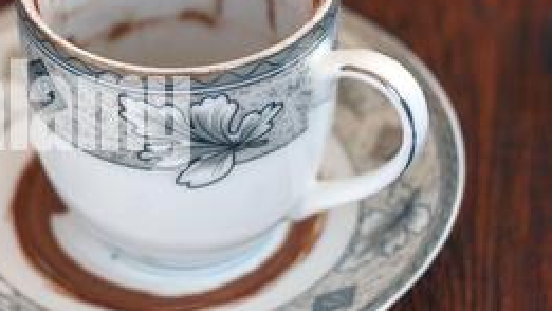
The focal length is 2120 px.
The depth of the cup base is 43 cm.
Based on the photo, the length of the cup base is estimated at 4 cm.
